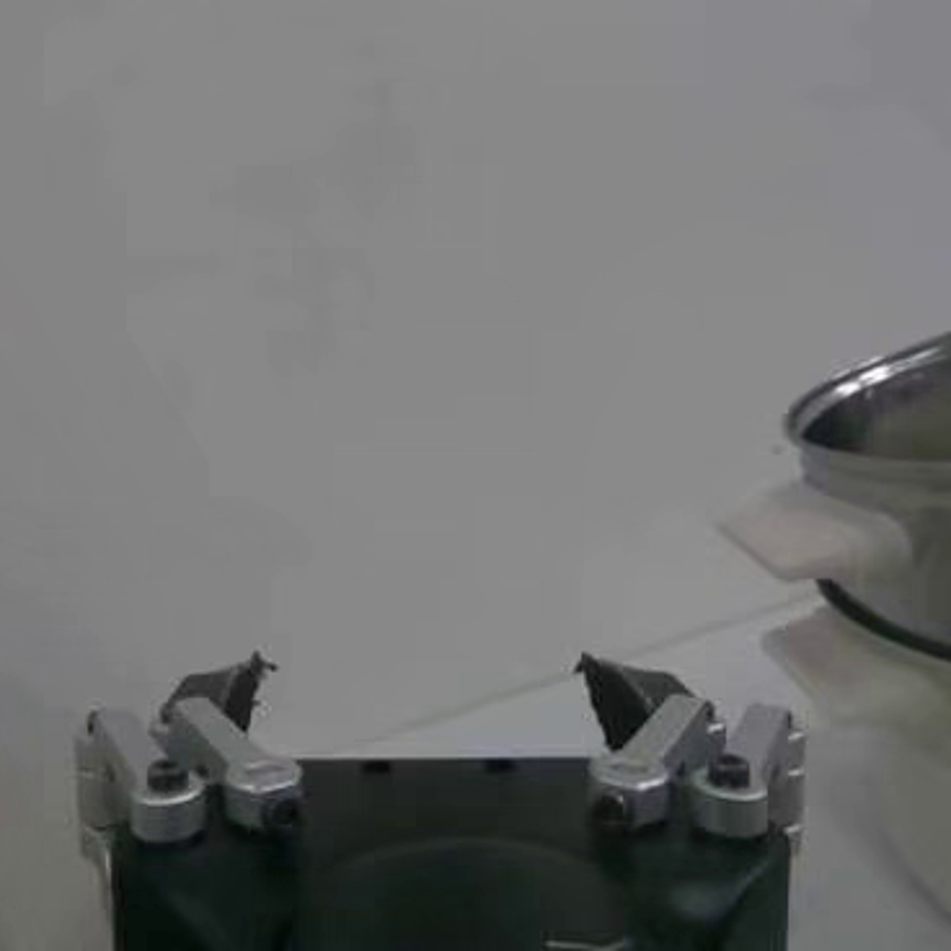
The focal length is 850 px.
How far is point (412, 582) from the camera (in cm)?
68.1
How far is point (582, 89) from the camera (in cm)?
61.3
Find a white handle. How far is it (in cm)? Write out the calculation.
Pixel: (807, 533)
Edge pixels: (738, 510), (890, 570)
Size in the image = √((890 - 738)² + (570 - 510)²) = 163 px
Actual size ≈ 6.5 cm
Distance = focal length × actual size / size in the image = 850 × 6.5 / 163 = 33.9 cm
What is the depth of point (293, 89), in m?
0.599
